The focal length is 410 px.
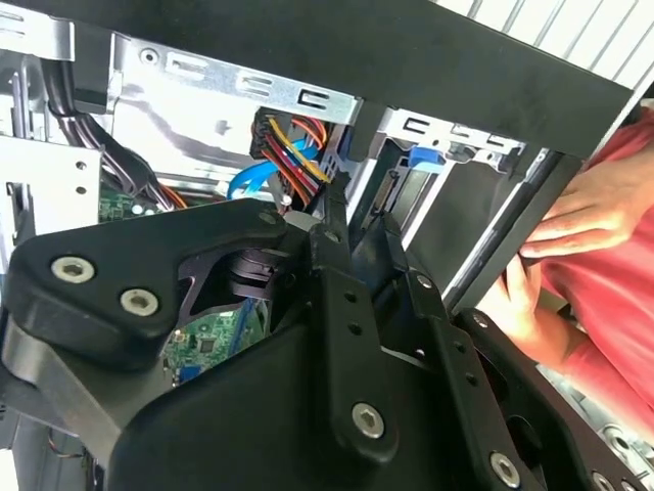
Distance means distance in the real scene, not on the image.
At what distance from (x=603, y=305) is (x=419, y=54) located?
0.702 meters

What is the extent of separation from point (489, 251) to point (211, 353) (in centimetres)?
33.9

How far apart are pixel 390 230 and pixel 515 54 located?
0.278 ft

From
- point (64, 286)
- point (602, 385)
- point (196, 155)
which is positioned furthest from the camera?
point (602, 385)

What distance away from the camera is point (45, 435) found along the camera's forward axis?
35.5cm

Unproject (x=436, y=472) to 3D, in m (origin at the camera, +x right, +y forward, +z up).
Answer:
(0.019, 0.067, -0.038)

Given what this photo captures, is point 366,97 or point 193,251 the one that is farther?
point 366,97

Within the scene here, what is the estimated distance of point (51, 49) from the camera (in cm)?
11.4

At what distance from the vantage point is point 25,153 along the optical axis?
0.437ft

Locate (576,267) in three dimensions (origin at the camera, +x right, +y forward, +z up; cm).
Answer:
(43.7, 69.8, -4.1)

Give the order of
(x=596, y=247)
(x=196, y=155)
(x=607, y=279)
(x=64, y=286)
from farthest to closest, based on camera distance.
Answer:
(x=607, y=279) > (x=596, y=247) > (x=196, y=155) > (x=64, y=286)

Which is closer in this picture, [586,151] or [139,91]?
[586,151]

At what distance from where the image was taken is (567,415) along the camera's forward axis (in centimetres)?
9.1

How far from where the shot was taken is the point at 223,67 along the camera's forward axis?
129 mm

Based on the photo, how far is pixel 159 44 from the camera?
0.390 ft

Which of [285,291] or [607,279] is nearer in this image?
[285,291]

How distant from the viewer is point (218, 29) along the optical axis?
4.75 inches

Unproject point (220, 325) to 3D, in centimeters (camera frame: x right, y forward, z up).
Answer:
(-11.2, 43.5, -8.8)

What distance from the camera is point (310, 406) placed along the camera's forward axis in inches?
2.71

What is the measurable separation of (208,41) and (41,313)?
94 millimetres

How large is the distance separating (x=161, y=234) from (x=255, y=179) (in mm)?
129

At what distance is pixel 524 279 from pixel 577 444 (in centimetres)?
43.9

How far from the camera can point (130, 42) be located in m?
0.118
